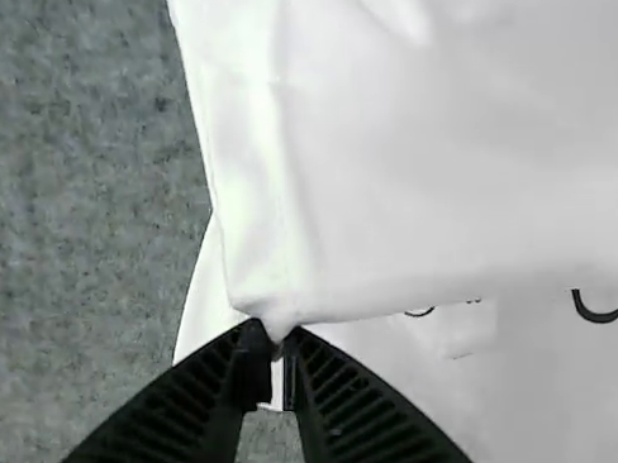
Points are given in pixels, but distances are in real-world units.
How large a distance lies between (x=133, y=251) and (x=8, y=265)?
0.132ft

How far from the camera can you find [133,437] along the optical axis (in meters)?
0.091

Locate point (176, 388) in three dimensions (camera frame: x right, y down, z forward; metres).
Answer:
(-0.024, 0.028, 0.103)

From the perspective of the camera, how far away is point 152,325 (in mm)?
188

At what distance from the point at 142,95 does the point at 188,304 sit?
6.6 cm

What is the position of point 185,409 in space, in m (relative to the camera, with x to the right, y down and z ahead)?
(-0.021, 0.031, 0.099)

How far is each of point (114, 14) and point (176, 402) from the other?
111mm

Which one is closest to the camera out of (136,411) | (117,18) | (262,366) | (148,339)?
(136,411)

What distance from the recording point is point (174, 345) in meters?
0.191

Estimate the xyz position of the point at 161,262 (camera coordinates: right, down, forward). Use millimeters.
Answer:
(-47, 10, 181)

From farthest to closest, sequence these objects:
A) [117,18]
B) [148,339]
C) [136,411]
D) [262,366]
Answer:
[148,339]
[117,18]
[262,366]
[136,411]

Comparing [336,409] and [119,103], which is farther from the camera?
[119,103]

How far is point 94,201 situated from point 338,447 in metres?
0.117

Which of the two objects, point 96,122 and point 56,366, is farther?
point 56,366

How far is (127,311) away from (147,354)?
0.017 m

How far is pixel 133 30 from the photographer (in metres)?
0.160

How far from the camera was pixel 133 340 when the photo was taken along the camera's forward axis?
0.190m

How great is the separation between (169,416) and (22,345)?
118mm

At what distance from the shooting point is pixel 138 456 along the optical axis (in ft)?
0.285

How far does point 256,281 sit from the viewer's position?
0.457 feet

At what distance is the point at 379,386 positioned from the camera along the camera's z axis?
0.107 meters

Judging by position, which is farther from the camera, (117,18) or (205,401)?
(117,18)

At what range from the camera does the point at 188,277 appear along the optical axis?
0.600ft
